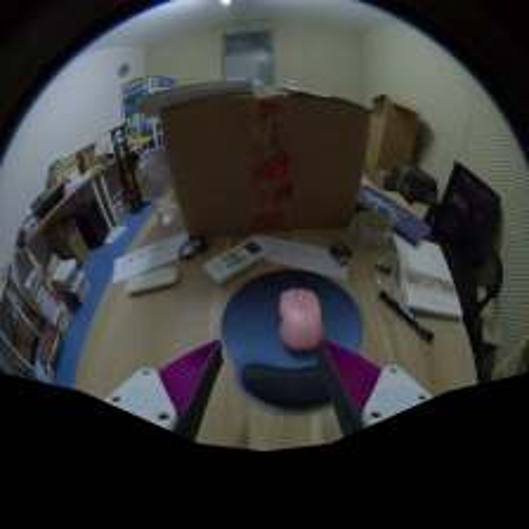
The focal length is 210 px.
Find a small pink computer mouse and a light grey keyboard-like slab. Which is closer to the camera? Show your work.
Small pink computer mouse: at (298, 315), depth ≈ 28.1 cm
Light grey keyboard-like slab: at (239, 258), depth ≈ 40.4 cm
Comparison: 28.1 < 40.4
Closer: small pink computer mouse
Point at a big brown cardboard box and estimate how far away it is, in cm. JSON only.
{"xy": [260, 157], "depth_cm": 35.5}
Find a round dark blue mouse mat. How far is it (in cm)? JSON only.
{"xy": [303, 355], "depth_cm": 27.4}
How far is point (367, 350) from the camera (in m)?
0.27
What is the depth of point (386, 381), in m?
0.08
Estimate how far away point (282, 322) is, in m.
0.29
